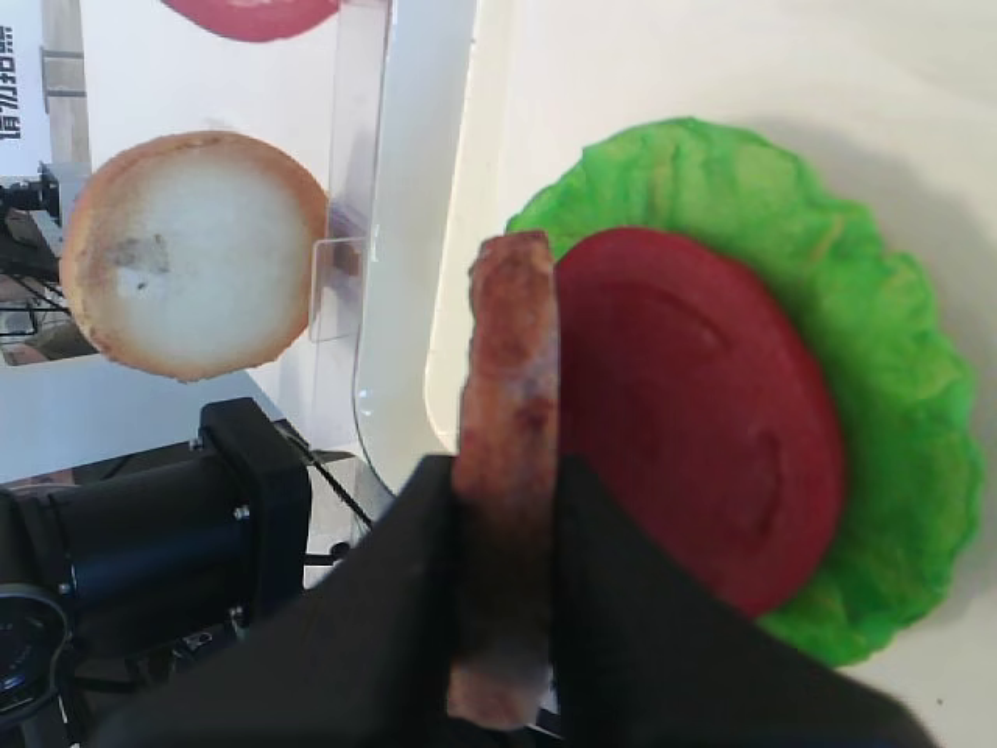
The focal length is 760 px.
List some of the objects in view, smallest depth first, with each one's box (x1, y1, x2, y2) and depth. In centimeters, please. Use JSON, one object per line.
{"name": "green lettuce leaf", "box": [508, 118, 983, 665], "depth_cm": 12.6}
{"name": "red tomato slice", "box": [556, 229, 844, 616], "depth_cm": 15.0}
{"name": "white plastic tray", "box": [355, 0, 997, 748], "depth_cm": 23.0}
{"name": "bread bun", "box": [61, 132, 327, 380], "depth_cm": 26.8}

